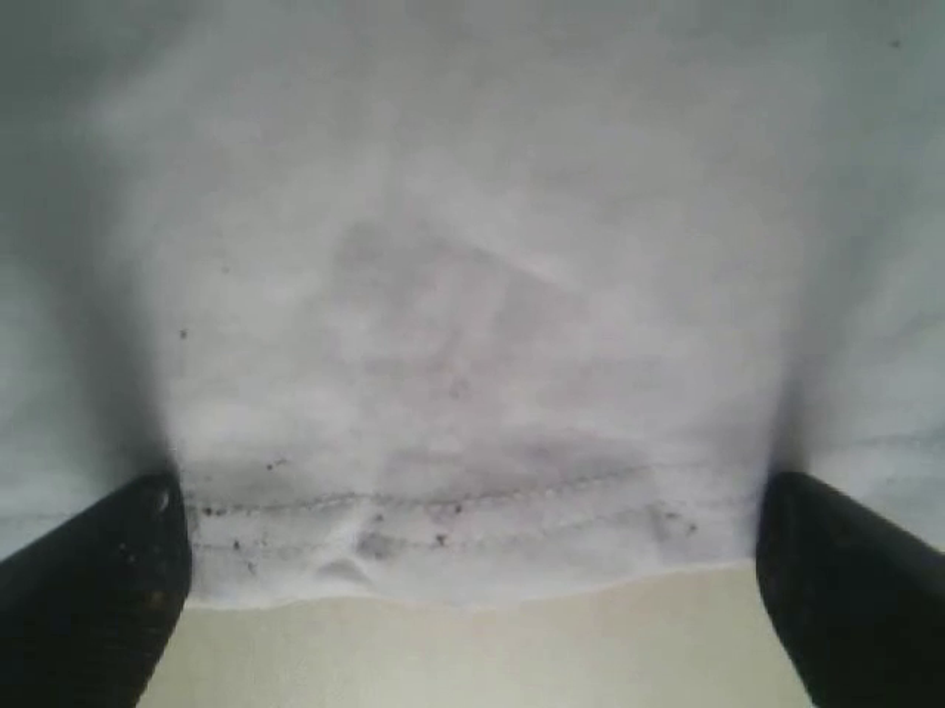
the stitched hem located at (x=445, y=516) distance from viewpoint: 0.120 metres
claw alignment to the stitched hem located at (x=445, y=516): Left 0.006 metres, up 0.002 metres
